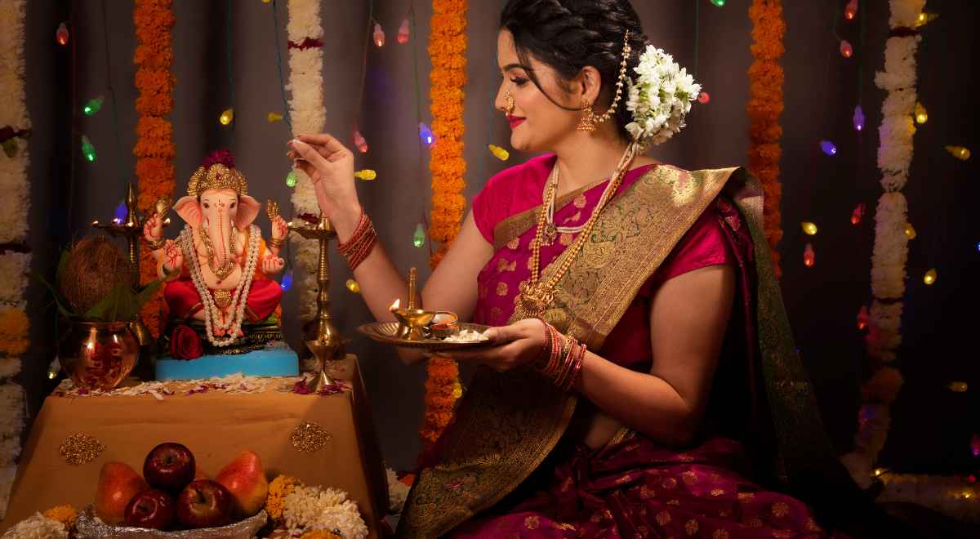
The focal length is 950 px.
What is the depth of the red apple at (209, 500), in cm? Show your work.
Opposite edges: (176, 506), (234, 505)
Physical size ~ 12.9 cm
Size in the image = sqrt((234 - 176)**2 + (506 - 505)**2) = 58 px
Distance = focal length * physical size / size in the image = 950 * 12.9 / 58 = 211.3 cm
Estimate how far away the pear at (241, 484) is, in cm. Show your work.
Opposite edges: (231, 460), (262, 508)
Physical size ~ 13.4 cm
Size in the image = sqrt((262 - 231)**2 + (508 - 460)**2) = 57 px
Distance = focal length * physical size / size in the image = 950 * 13.4 / 57 = 223.3 cm
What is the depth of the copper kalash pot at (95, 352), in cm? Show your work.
Opposite edges: (58, 356), (139, 356)
Physical size ~ 20.3 cm
Size in the image = 139 - 58 = 81 px
Distance = focal length * physical size / size in the image = 950 * 20.3 / 81 = 238.1 cm
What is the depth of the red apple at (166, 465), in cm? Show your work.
Opposite edges: (142, 468), (196, 468)
Physical size ~ 12.2 cm
Size in the image = 196 - 142 = 54 px
Distance = focal length * physical size / size in the image = 950 * 12.2 / 54 = 214.6 cm
